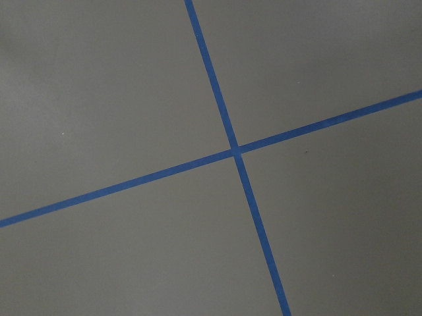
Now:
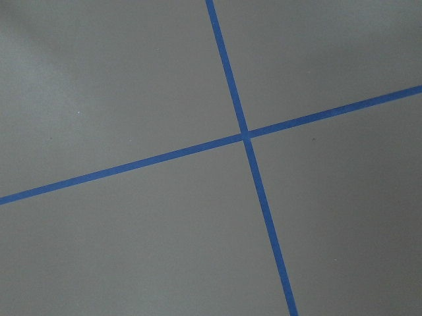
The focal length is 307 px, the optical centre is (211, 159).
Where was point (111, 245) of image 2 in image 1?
[102, 269]
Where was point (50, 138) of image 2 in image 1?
[35, 161]
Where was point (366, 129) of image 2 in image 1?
[360, 139]
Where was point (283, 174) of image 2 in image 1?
[276, 190]
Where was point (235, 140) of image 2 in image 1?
[225, 156]
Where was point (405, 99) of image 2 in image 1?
[400, 107]
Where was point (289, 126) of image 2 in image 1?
[281, 140]
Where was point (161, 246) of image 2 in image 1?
[154, 269]
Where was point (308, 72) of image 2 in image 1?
[298, 82]
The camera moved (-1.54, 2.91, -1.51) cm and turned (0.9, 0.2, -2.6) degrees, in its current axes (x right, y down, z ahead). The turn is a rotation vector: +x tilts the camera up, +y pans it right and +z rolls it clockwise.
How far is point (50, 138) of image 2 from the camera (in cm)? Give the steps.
Same point in image 1: (35, 161)
Lens distortion: small
Corrected for the turn = (35, 161) rotated by (-0.9, -0.2, 2.6) degrees = (34, 158)
Shift in y = 158 - 138 = 20 px
Pixels from centre = 158 - 159 = -1 px
Depth = (focal length * move down - pixels from centre * move ahead) / shift = (307 * 2.91 - (-1) * (-1.51)) / 20 = (893.37 - 1.51) / 20 = 891.86 / 20 = 44.6 cm
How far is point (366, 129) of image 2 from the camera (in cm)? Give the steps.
Same point in image 1: (360, 139)
Lens distortion: small
Corrected for the turn = (360, 139) rotated by (-0.9, -0.2, 2.6) degrees = (359, 151)
Shift in y = 151 - 129 = 22 px
Pixels from centre = 151 - 159 = -8 px
Depth = (focal length * move down - pixels from centre * move ahead) / shift = (307 * 2.91 - (-8) * (-1.51)) / 22 = (893.37 - 12.08) / 22 = 881.29 / 22 = 40.1 cm
